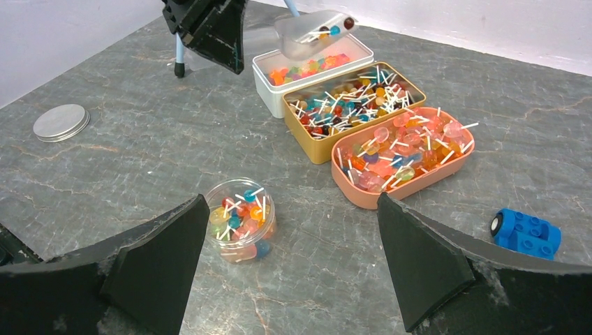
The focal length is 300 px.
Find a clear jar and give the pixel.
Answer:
(241, 220)

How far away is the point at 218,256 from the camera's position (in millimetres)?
357

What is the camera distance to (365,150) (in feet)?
1.388

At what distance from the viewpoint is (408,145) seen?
1.379 ft

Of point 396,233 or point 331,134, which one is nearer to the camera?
point 396,233

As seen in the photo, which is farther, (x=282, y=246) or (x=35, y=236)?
(x=35, y=236)

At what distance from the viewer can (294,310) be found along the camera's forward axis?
0.316 meters

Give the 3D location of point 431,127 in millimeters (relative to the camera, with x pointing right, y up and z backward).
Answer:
(190, 57, -416)

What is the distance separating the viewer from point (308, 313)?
314mm

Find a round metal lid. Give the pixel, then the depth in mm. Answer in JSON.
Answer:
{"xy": [61, 122], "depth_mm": 507}

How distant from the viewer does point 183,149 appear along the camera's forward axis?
47.0 cm

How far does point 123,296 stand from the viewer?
3.03 inches

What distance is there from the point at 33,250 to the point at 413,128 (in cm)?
52.1

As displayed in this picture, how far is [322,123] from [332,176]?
90mm

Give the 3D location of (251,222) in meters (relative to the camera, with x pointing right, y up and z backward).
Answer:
(-0.049, -0.062, -0.342)

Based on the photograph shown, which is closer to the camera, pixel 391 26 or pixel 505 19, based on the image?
pixel 505 19

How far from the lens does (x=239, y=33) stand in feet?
1.071

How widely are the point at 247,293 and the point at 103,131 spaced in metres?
0.378

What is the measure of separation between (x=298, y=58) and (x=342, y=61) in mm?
198
